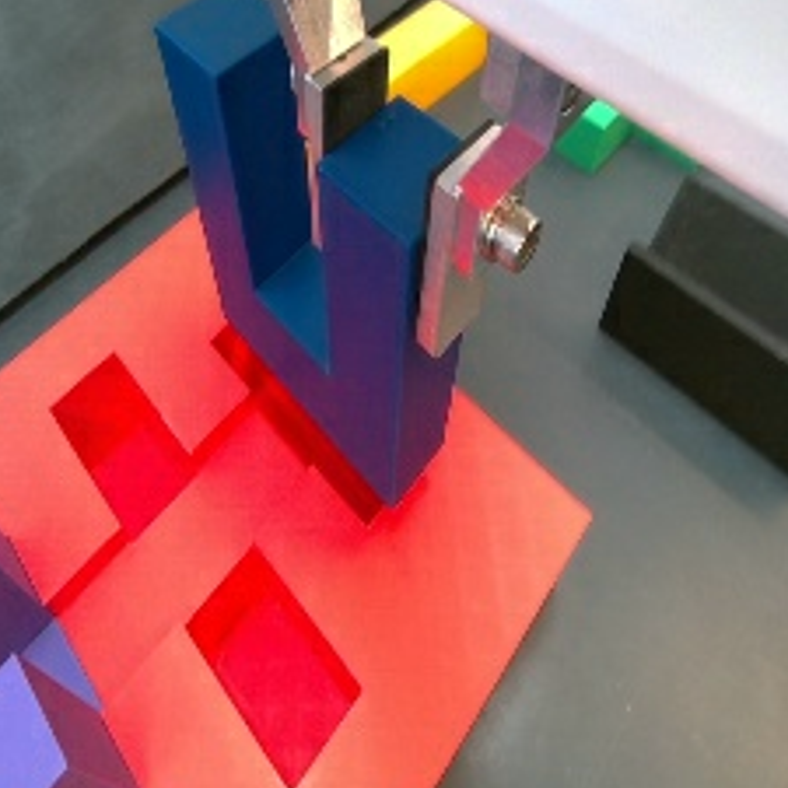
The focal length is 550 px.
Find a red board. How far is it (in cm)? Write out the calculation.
Position in the image: (187, 551)
Endpoints: (76, 313), (446, 757)
Size in the image = sqrt((446 - 76)^2 + (757 - 313)^2) = 578 px
Actual size: about 22.2 cm
Distance = focal length * actual size / size in the image = 550 * 22.2 / 578 = 21.1 cm
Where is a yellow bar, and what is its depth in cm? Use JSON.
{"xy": [436, 50], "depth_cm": 40.3}
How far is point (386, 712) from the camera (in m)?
0.185
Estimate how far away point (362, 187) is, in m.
0.136
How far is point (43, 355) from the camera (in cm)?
25.7
